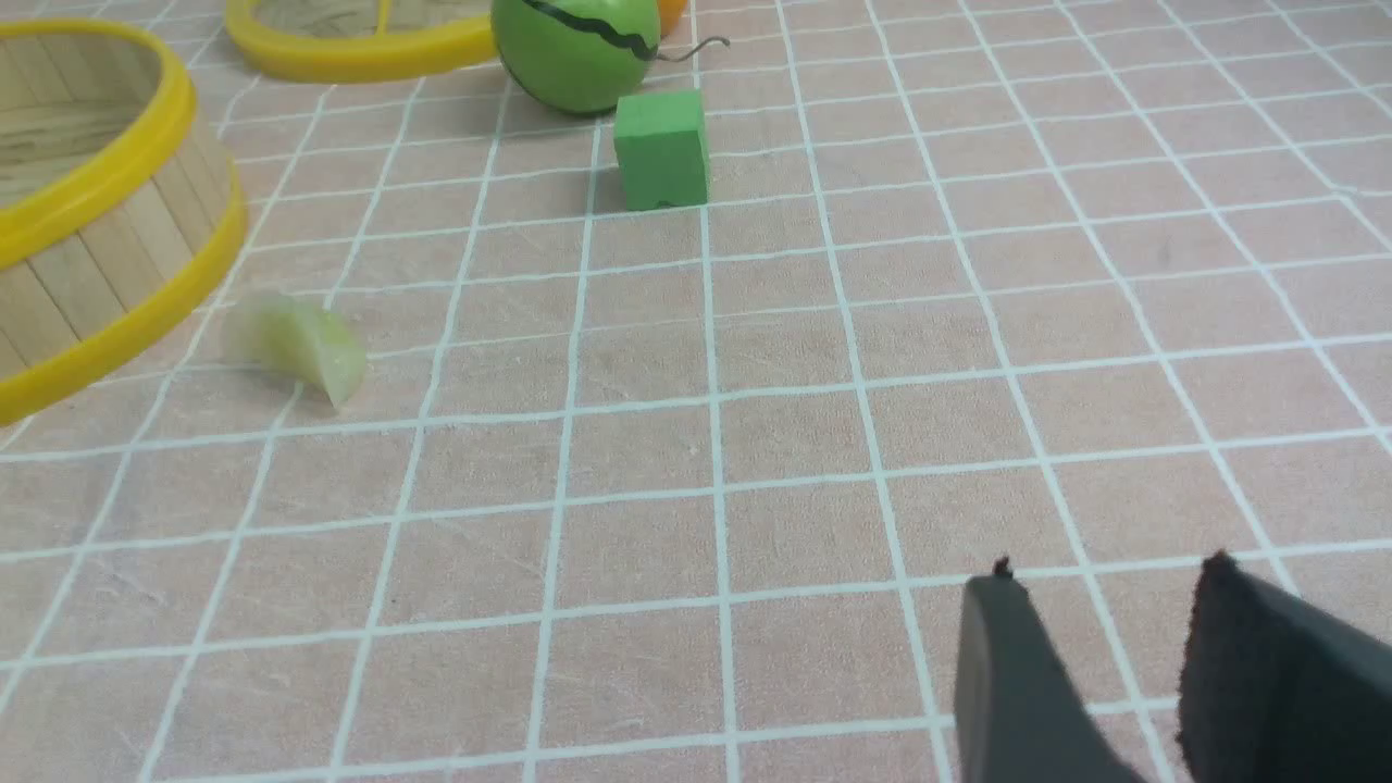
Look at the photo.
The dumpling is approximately 2.8 centimetres in width.
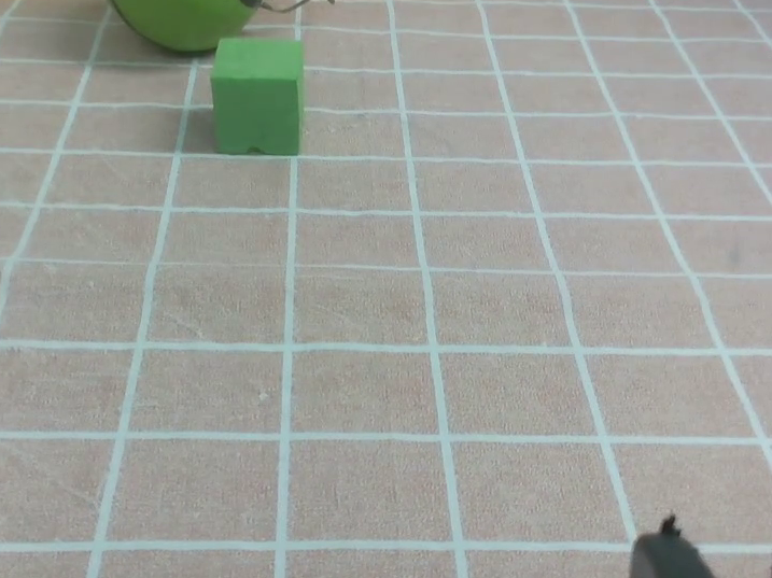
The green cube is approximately 3.6 centimetres in width.
